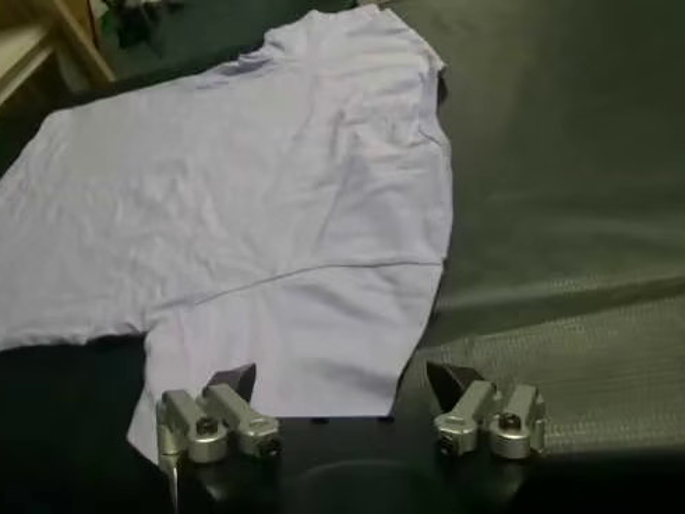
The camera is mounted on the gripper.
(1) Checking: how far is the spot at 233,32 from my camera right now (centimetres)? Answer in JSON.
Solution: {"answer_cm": 304.7}
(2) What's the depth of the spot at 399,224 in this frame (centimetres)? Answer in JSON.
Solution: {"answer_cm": 33.9}
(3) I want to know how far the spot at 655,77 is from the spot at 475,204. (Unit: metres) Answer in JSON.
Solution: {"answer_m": 0.192}
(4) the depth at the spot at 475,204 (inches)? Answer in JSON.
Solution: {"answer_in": 13.3}
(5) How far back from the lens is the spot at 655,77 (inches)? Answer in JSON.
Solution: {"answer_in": 15.0}
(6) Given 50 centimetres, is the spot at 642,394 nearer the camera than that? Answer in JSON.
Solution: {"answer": true}
